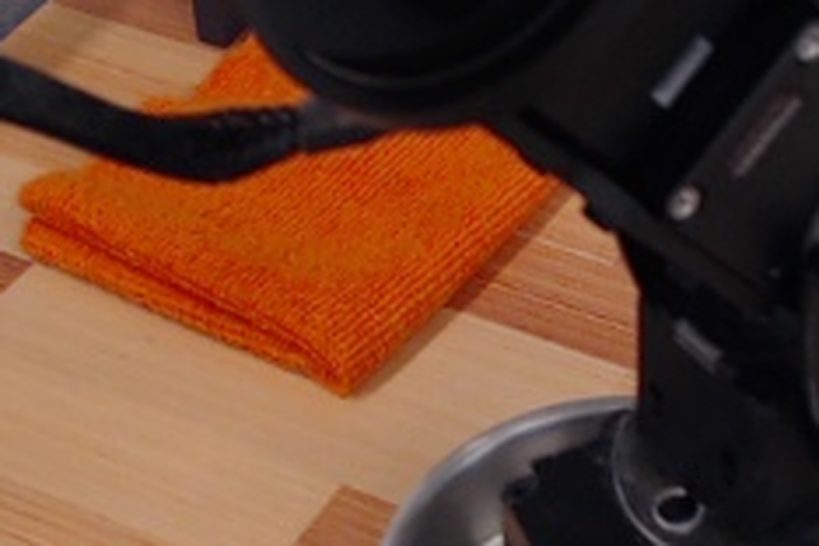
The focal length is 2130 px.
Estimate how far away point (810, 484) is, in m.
0.30
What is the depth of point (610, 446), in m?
0.32
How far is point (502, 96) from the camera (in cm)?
19.2
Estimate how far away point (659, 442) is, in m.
0.31
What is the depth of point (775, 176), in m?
0.24
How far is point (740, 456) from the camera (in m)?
0.29
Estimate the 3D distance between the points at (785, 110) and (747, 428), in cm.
6.5
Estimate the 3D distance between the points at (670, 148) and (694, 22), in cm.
1.6
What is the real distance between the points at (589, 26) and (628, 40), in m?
0.03
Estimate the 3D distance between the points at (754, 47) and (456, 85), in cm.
4.9
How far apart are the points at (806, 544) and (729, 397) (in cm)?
3.1
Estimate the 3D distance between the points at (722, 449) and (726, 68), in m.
0.08
